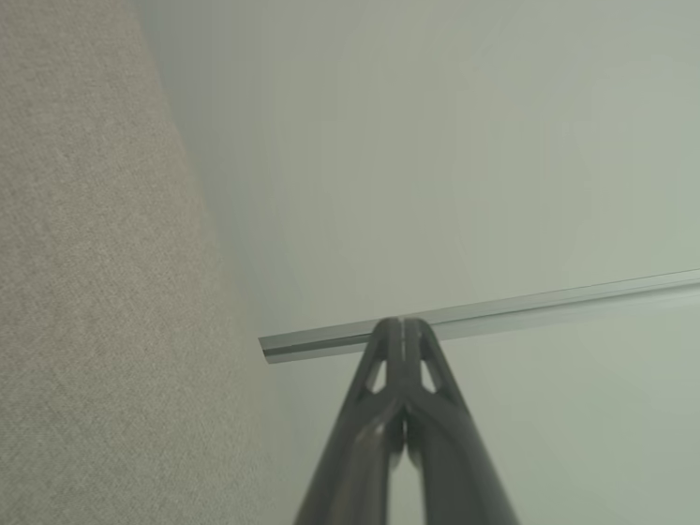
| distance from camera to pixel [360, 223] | 28.8 inches. |
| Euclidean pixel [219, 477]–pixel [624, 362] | 29.7 inches. |
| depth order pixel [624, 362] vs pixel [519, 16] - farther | Pixel [624, 362]. |
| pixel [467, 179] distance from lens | 26.9 inches. |
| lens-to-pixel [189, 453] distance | 11.6 inches. |
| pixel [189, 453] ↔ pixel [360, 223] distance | 19.2 inches. |
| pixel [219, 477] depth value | 12.8 inches. |
